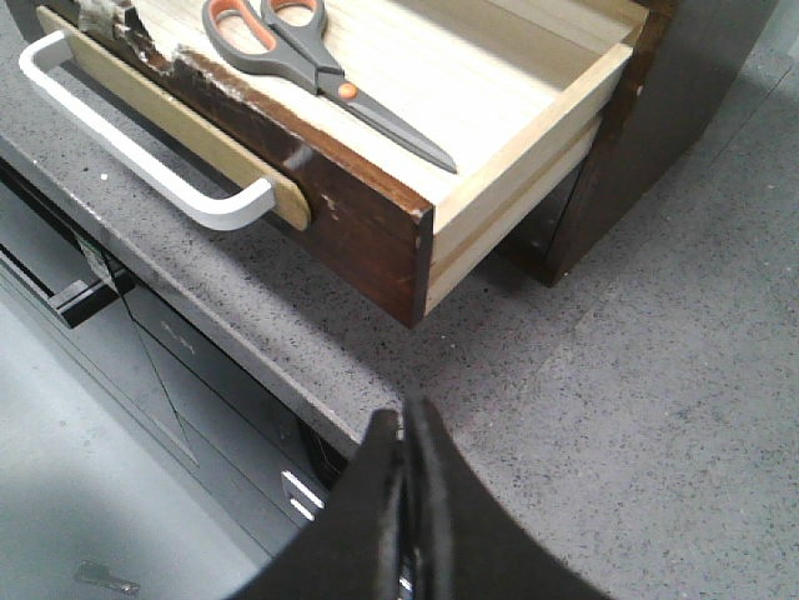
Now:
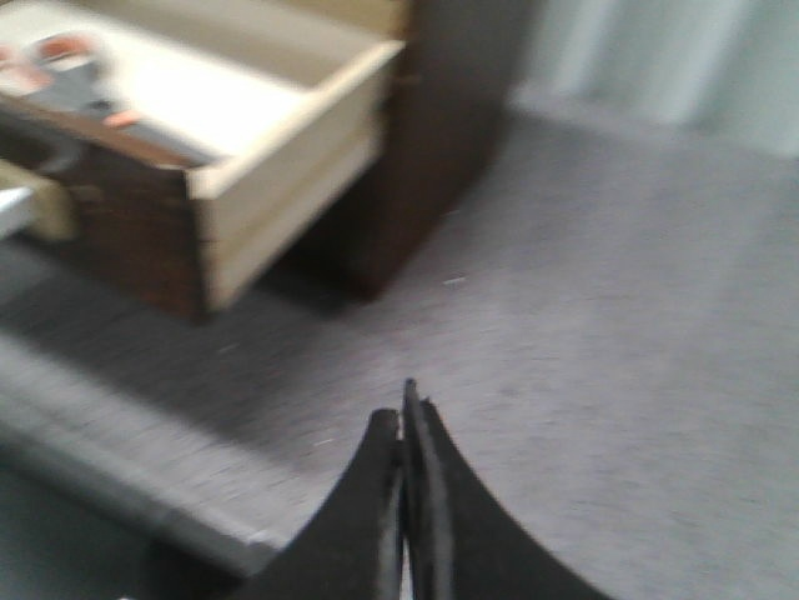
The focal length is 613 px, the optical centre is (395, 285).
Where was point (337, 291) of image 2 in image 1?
[519, 267]
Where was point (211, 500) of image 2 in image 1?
hidden
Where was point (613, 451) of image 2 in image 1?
[781, 502]
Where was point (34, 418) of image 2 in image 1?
[244, 344]
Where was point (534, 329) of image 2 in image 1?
[722, 347]
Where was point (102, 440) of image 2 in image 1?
[298, 377]
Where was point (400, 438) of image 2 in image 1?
on the gripper
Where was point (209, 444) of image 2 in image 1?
[385, 402]
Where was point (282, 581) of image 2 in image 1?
on the gripper
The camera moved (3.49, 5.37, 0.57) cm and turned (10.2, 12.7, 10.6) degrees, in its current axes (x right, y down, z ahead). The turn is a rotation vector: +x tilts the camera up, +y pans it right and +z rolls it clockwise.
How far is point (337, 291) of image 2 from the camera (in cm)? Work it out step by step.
In image 1: (519, 267)
Lens distortion: small
With the camera's turn undone = (519, 267) rotated by (-10.2, -12.7, -10.6) degrees = (387, 366)
Disparity in y = 366 − 291 = 75 px
Pixels from centre = 366 − 285 = 81 px
Depth = (focal length × move down − pixels from centre × move ahead) / disparity = (613 × 5.37 − 81 × 0.57) / 75 = (3291.81 − 46.17) / 75 = 3245.64 / 75 = 43.3 cm
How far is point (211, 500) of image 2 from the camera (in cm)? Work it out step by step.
In image 1: hidden, so can't triangulate
Estimated depth ≈ 31.1 cm
